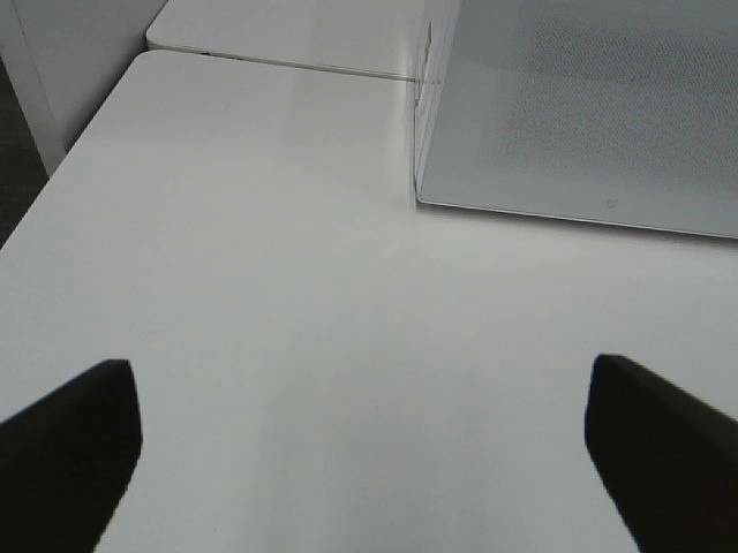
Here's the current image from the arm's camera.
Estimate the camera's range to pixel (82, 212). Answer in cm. 49.3 centimeters
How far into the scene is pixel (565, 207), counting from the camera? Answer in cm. 49.5 centimeters
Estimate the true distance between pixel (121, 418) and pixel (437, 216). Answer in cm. 42.4 centimeters
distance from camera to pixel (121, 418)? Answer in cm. 11.1 centimeters
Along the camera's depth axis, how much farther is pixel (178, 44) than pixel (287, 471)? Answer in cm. 34.5 centimeters
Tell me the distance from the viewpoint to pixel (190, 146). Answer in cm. 56.4 centimeters
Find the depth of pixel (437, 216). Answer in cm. 51.5 centimeters
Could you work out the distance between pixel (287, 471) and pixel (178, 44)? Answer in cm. 54.9 centimeters
